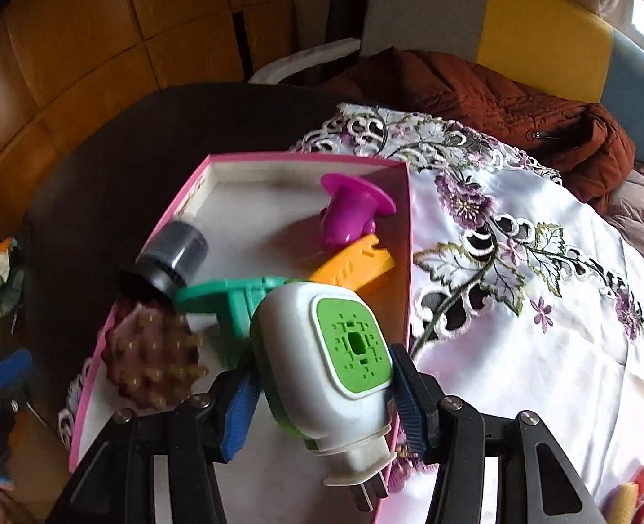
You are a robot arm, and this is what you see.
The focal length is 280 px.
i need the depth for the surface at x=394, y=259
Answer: about 0.166m
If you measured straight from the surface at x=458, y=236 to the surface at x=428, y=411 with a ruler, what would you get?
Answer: about 0.168m
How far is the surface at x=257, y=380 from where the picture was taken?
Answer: about 0.096m
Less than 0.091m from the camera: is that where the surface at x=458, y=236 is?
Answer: no
